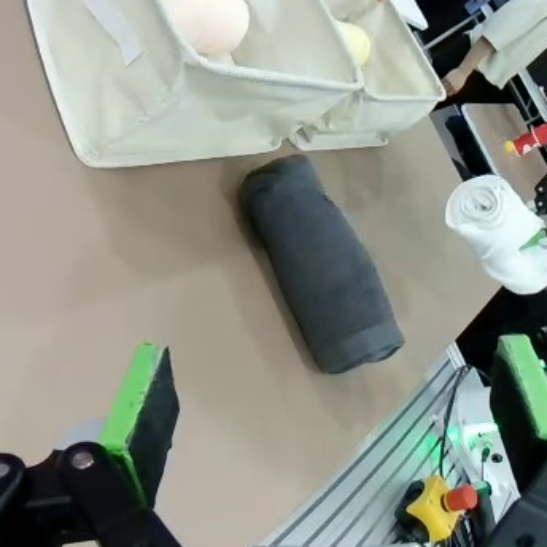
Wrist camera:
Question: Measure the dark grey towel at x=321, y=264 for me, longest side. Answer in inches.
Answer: 7.8 in

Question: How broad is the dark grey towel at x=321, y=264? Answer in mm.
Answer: 83 mm

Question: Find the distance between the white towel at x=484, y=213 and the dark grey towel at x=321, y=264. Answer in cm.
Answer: 21.5 cm

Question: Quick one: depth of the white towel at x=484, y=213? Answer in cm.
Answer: 62.0 cm

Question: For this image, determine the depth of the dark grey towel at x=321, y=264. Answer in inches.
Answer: 20.0 in

